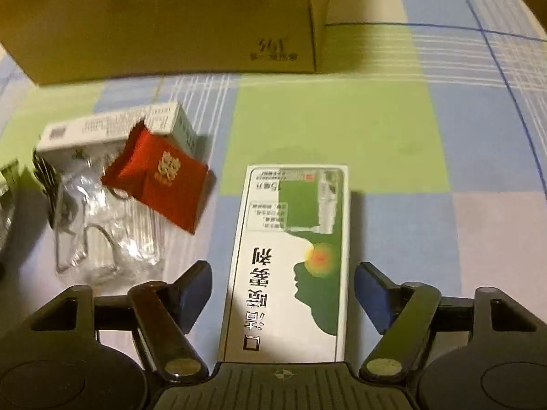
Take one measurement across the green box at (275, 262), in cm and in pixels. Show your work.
True span ≈ 4.5 cm
Endpoints: (232, 261), (348, 266)
Span in pixels = √((348 − 232)² + (266 − 261)²) = 116 px
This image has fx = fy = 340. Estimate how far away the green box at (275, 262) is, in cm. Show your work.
Depth = focal length × true span ÷ span in pixels = 340 × 4.5 ÷ 116 = 13.2 cm
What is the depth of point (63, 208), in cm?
20.1
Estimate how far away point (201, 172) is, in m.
0.213
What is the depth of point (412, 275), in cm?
17.7
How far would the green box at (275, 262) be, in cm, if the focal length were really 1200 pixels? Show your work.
Depth = focal length × true span ÷ span in pixels = 1200 × 4.5 ÷ 116 = 46.6 cm
